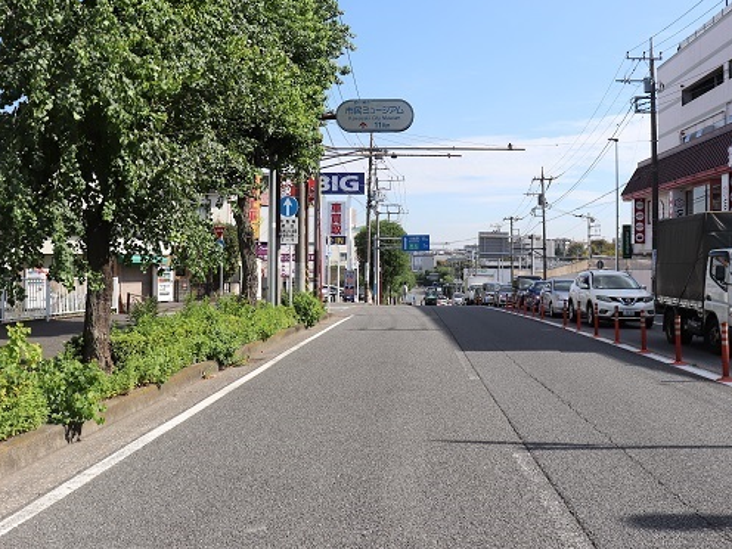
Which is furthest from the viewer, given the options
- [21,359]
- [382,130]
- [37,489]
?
[382,130]

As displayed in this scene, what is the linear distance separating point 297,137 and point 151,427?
503 inches

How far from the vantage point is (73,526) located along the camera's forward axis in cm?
532

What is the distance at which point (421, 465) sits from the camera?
695 cm

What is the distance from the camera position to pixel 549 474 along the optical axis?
262 inches

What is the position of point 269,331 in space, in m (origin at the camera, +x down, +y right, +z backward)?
(1.34, -2.28, -19.30)

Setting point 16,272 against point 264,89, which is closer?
point 16,272

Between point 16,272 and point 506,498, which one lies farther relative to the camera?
point 16,272

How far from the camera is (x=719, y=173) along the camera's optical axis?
3722 cm

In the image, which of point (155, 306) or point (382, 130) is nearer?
point (155, 306)

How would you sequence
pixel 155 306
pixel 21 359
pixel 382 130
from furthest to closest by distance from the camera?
pixel 382 130
pixel 155 306
pixel 21 359

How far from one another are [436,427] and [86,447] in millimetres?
3529

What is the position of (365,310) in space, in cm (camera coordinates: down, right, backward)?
(188, -5, -4286)

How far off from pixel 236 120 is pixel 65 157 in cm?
568

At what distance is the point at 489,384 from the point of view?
12.2 m

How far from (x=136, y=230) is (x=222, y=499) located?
527 centimetres

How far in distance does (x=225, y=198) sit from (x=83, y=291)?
14.7 m

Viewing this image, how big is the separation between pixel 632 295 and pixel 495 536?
22531 mm

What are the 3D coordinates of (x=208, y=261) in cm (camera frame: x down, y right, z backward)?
(-17, -210, -1089)

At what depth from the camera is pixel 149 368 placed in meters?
10.4

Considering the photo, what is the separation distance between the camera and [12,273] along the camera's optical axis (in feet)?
30.8

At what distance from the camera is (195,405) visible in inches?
404

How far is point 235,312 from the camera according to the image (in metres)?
18.9
